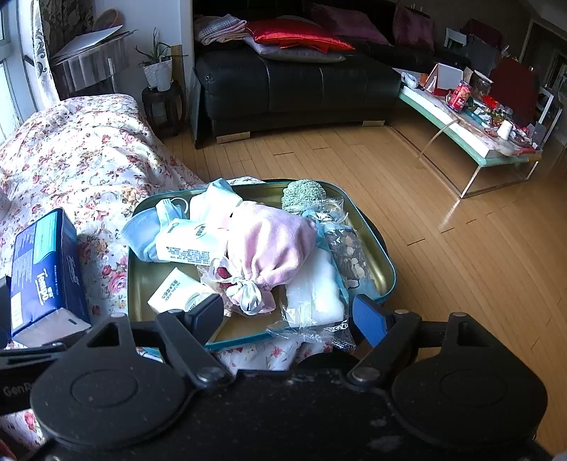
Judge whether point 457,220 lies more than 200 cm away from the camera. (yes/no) No.
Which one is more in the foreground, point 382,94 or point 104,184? Point 104,184.
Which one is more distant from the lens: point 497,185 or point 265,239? Point 497,185.
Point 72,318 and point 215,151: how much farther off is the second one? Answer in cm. 88.4 cm.
